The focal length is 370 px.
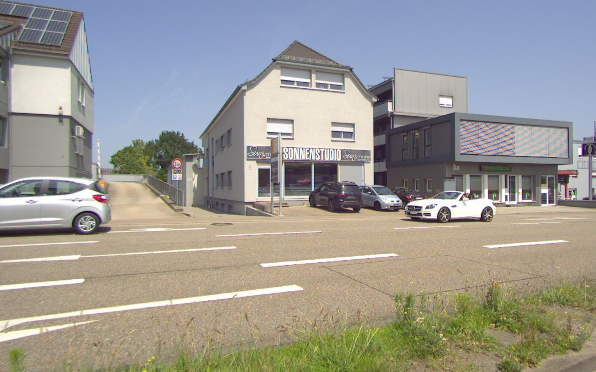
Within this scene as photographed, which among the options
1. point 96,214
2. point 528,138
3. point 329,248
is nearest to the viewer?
point 329,248

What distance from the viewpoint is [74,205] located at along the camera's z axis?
9477 mm

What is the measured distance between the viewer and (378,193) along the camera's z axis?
73.8 ft

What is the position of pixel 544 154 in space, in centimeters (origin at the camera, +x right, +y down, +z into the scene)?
(2199, -274, 3251)

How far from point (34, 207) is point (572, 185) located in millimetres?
68657

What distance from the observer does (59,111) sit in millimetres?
20421

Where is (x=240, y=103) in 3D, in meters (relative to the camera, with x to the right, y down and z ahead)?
(-3.91, -5.35, 24.74)

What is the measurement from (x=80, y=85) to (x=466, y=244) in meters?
25.3

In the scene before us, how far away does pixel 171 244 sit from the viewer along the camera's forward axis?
798cm

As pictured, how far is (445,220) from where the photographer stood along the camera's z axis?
14459 millimetres

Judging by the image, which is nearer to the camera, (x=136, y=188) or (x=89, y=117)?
(x=89, y=117)

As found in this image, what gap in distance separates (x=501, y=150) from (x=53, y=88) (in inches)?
1277

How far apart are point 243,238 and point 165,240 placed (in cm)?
182

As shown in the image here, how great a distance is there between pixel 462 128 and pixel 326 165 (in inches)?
440

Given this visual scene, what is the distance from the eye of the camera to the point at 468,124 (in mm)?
29347

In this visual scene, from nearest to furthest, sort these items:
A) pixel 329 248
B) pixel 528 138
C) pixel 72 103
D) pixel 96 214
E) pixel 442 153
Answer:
pixel 329 248, pixel 96 214, pixel 72 103, pixel 442 153, pixel 528 138

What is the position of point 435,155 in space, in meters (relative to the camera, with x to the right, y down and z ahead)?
(11.49, -2.48, 30.57)

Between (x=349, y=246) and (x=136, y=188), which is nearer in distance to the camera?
(x=349, y=246)

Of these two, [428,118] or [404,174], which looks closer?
[428,118]

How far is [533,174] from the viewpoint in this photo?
1321 inches

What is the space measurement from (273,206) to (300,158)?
5105 millimetres

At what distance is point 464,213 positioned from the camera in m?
15.3

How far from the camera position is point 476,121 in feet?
97.7
